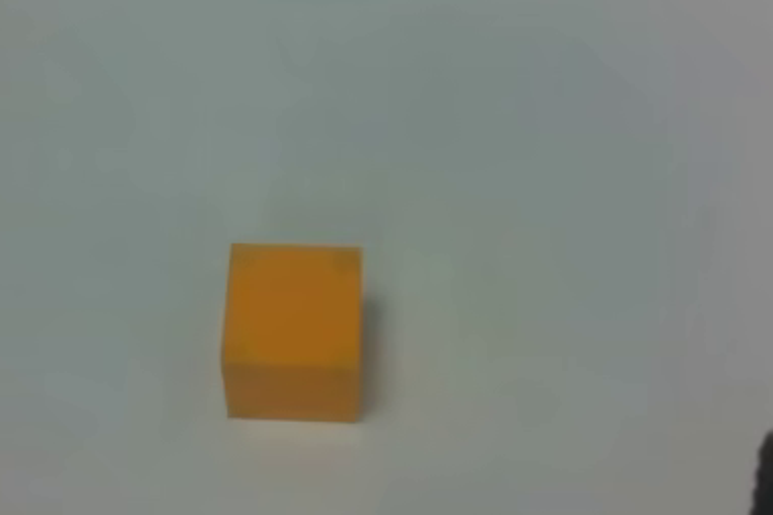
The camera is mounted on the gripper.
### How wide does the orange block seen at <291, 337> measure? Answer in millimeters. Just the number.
39

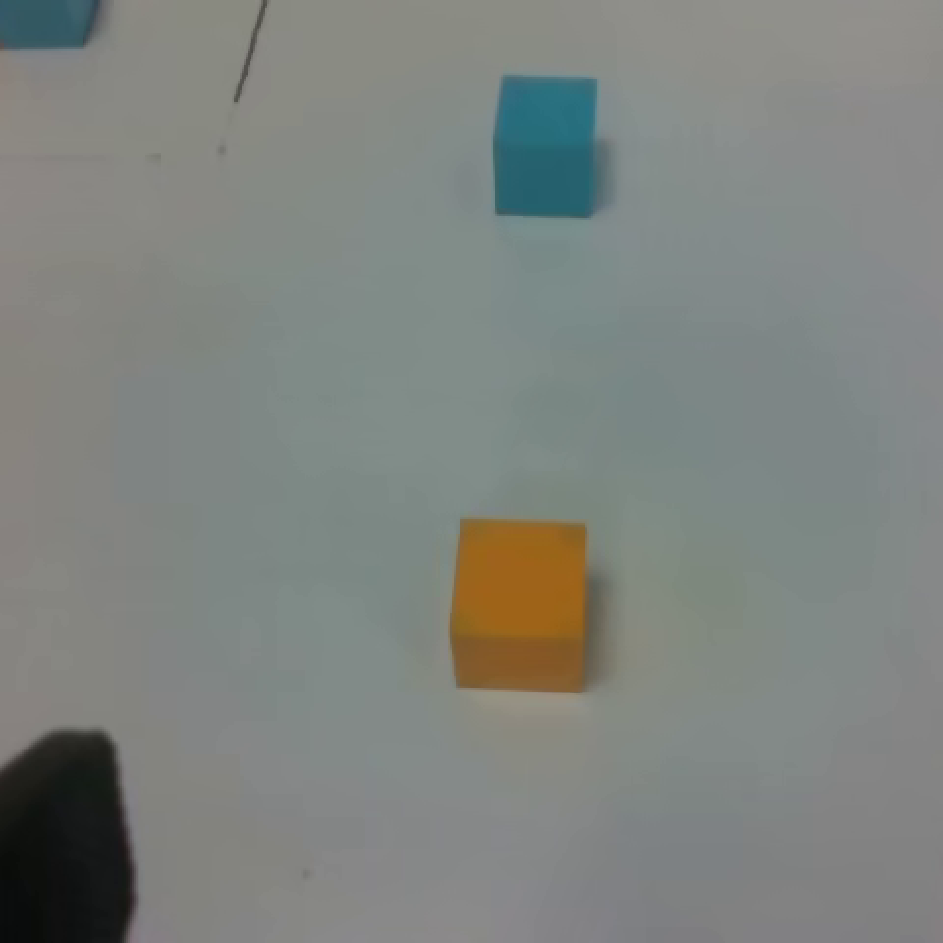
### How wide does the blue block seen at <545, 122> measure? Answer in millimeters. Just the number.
40

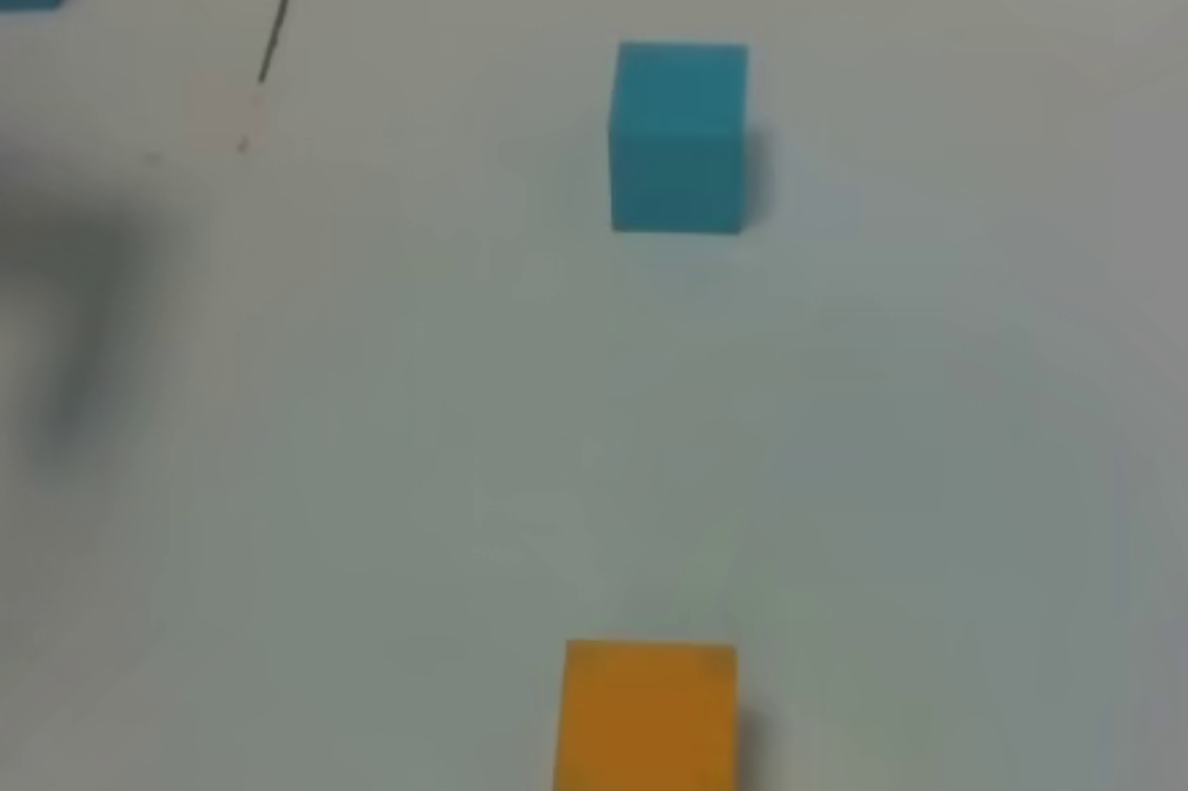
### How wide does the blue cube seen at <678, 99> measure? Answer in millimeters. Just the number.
40

